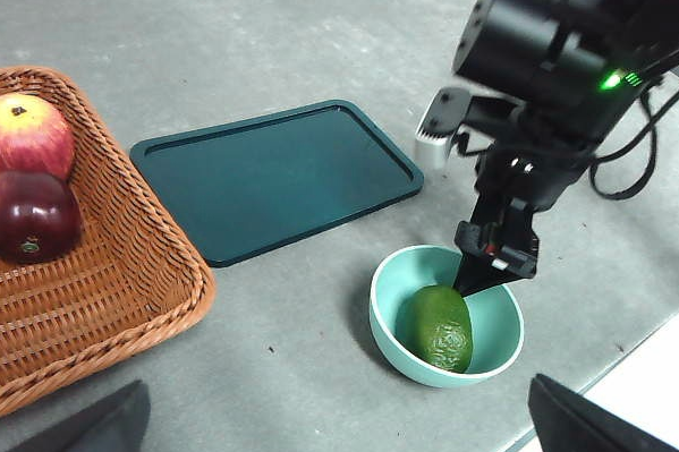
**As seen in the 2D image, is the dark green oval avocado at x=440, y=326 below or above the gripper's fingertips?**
In the 2D image, the dark green oval avocado at x=440, y=326 is above the gripper's fingertips.

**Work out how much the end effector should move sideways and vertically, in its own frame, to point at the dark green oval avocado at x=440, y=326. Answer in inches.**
Go 2.9 in to the right and 4.2 in down.

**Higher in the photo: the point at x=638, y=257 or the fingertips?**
In the photo, the point at x=638, y=257 appears higher than the fingertips.

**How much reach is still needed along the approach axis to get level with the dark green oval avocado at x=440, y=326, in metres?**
Roughly 0.241 m.

